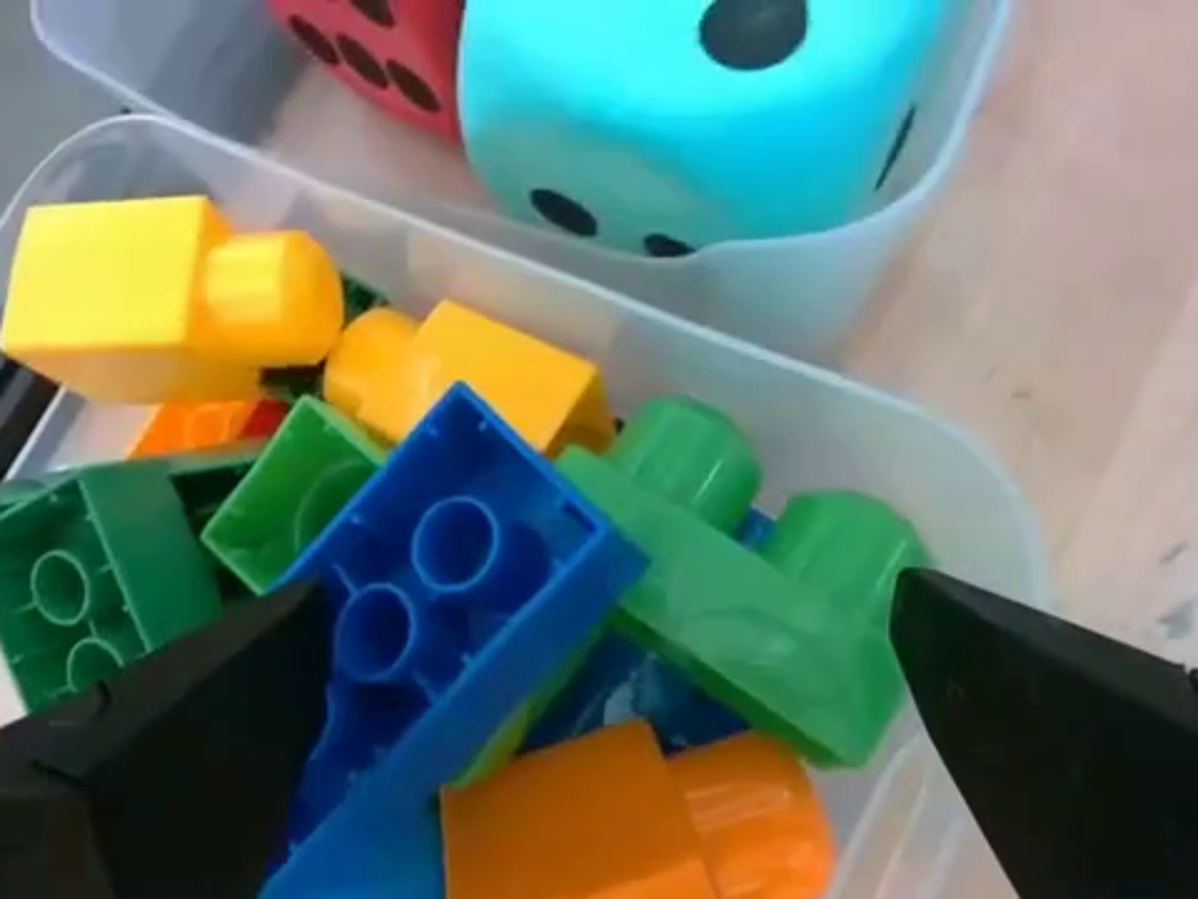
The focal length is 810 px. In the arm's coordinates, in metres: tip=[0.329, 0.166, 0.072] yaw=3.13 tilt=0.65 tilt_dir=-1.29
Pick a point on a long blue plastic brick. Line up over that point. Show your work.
Long blue plastic brick: pixel (472, 565)
Spot straight below the gripper: (608, 598)
Offset right in the image ≈ -0.017 m
Offset up in the image ≈ 0.004 m
Image right, in the arm's axes = (cos(yaw), sin(yaw)) = (cos(3.13), sin(3.13)) = (-1.000, 0.012)
Image up, in the arm's axes = (-sin(yaw), cos(yaw)) = (-0.012, -1.000)
Move = offset right × image right + offset up × image up = -0.017 × (-1.000, 0.012) + 0.004 × (-0.012, -1.000) = (0.017, -0.004) m
Target = tip + move = (0.329, 0.166) + (0.017, -0.004) = (0.346, 0.162) m
Distance to move = √(0.017² + (-0.004)²) = 0.017 m
Already lined up (within 0.02 m)? 0.017 < 0.02, so yes
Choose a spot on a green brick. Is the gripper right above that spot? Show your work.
Green brick: pixel (318, 460)
Spot straight below the gripper: (608, 598)
Offset right in the image ≈ -0.048 m
Offset up in the image ≈ 0.024 m
Image right, in the arm's axes = (cos(yaw), sin(yaw)) = (cos(3.13), sin(3.13)) = (-1.000, 0.012)
Image up, in the arm's axes = (-sin(yaw), cos(yaw)) = (-0.012, -1.000)
Move = offset right × image right + offset up × image up = -0.048 × (-1.000, 0.012) + 0.024 × (-0.012, -1.000) = (0.048, -0.025) m
Target = tip + move = (0.329, 0.166) + (0.048, -0.025) = (0.377, 0.141) m
Distance to move = √(0.048² + (-0.025)²) = 0.054 m
Lined up (within 0.02 m)? 0.054 ≥ 0.02, so no
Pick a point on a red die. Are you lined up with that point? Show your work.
Red die: pixel (385, 41)
Spot straight below the gripper: (608, 598)
Offset right in the image ≈ -0.056 m
Offset up in the image ≈ 0.137 m
Image right, in the arm's axes = (cos(yaw), sin(yaw)) = (cos(3.13), sin(3.13)) = (-1.000, 0.012)
Image up, in the arm's axes = (-sin(yaw), cos(yaw)) = (-0.012, -1.000)
Move = offset right × image right + offset up × image up = -0.056 × (-1.000, 0.012) + 0.137 × (-0.012, -1.000) = (0.054, -0.138) m
Target = tip + move = (0.329, 0.166) + (0.054, -0.138) = (0.383, 0.028) m
Distance to move = √(0.054² + (-0.138)²) = 0.148 m
Lined up (within 0.02 m)? 0.148 ≥ 0.02, so no
